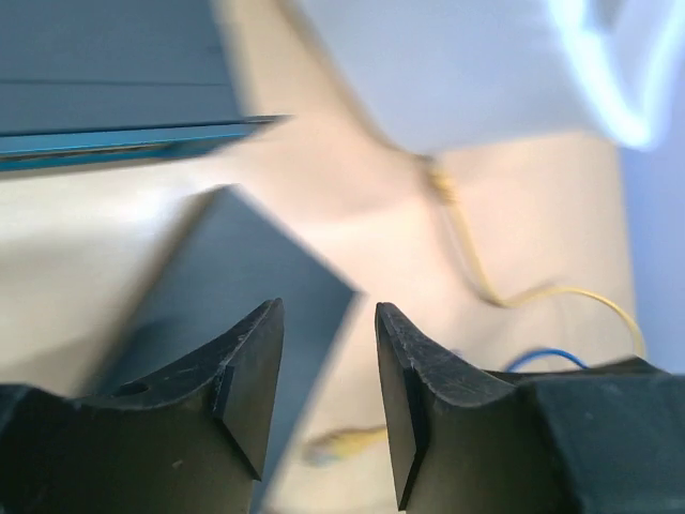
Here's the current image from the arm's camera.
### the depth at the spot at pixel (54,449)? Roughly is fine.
0.04 m

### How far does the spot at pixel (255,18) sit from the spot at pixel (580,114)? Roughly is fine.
0.18 m

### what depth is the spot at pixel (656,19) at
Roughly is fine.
0.28 m

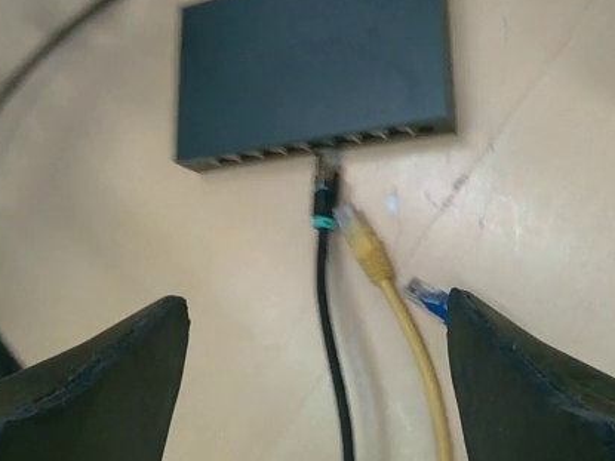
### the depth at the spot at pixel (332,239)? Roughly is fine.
0.31 m

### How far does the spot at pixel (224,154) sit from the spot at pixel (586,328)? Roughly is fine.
0.20 m

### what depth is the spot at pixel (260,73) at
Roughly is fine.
0.32 m

